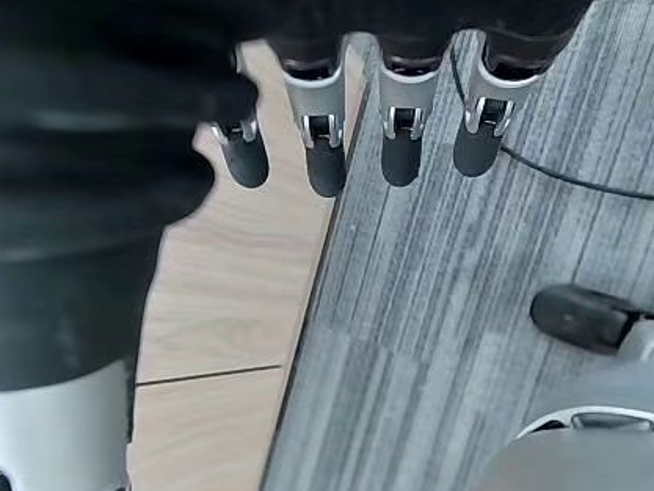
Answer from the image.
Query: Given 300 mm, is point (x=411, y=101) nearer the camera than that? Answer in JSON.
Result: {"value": true}
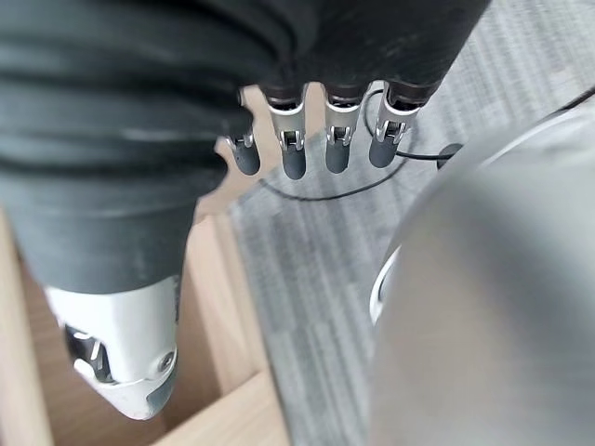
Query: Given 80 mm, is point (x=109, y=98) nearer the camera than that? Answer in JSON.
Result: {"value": true}
